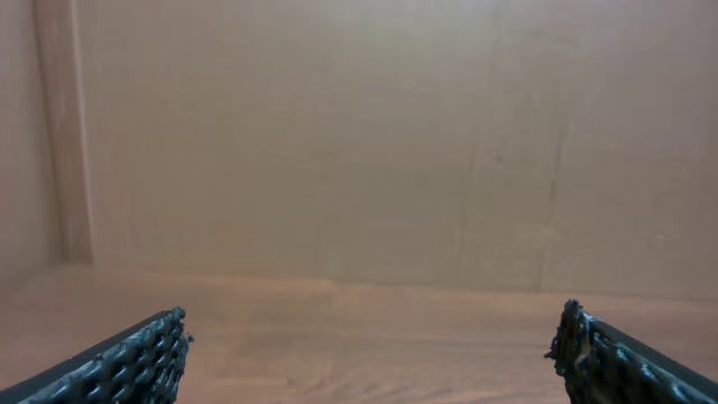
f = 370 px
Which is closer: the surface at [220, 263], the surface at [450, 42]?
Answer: surface at [450, 42]
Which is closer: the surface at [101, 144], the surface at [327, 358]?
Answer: surface at [327, 358]
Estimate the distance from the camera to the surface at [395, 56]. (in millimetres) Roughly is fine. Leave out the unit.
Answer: 577
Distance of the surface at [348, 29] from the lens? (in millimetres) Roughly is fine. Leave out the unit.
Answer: 570
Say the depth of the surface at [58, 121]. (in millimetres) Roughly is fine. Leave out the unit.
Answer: 613
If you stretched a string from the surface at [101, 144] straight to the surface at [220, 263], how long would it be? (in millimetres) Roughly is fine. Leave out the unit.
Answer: 286
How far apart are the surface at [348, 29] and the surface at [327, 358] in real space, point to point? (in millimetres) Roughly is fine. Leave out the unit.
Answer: 479
